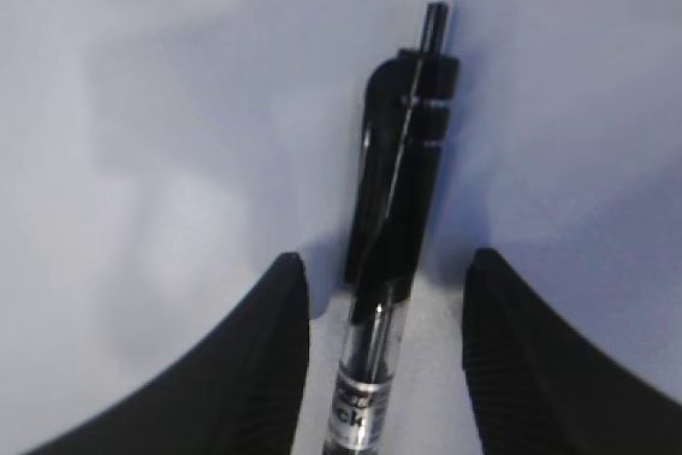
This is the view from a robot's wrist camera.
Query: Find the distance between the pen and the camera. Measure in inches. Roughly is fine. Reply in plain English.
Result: 4 inches or so.
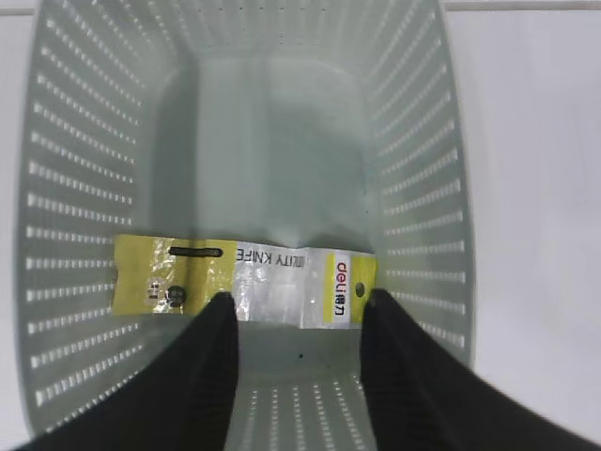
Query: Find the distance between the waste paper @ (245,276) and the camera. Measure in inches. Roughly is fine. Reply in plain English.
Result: 9 inches or so.
